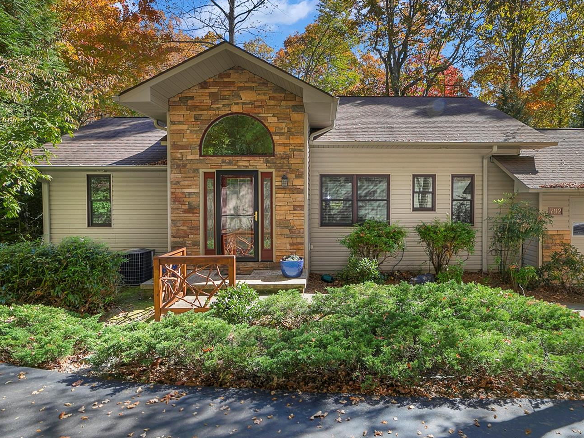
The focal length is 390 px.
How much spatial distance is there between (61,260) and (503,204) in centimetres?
894

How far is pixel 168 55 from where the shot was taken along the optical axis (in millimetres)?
16398

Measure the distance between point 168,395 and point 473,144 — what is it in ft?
25.7

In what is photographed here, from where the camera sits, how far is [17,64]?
783 cm

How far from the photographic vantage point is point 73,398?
3.88 meters

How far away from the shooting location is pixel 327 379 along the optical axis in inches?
157

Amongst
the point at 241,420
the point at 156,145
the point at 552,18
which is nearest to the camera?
the point at 241,420

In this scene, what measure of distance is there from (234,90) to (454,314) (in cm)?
591

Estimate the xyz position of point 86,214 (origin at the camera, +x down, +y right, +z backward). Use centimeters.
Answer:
(-14, -504, -1035)

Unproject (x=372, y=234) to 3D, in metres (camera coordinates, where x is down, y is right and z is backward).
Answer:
(0.32, 1.75, -8.14)

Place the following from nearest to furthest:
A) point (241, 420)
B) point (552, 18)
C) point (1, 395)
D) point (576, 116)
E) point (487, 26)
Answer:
point (241, 420) < point (1, 395) < point (552, 18) < point (487, 26) < point (576, 116)

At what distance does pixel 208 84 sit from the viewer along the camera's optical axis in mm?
8032

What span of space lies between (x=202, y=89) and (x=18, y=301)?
4760mm

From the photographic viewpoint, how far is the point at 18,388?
4.13 m

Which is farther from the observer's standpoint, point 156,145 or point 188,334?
point 156,145

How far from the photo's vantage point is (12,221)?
441 inches

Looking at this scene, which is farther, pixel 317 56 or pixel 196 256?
pixel 317 56

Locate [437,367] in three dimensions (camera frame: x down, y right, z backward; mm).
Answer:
(1547, 1538, -3996)

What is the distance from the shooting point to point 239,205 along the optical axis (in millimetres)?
8306

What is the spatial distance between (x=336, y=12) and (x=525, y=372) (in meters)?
17.7

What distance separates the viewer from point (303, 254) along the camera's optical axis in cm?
796

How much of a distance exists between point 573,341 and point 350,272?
4.58 meters

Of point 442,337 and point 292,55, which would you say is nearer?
point 442,337
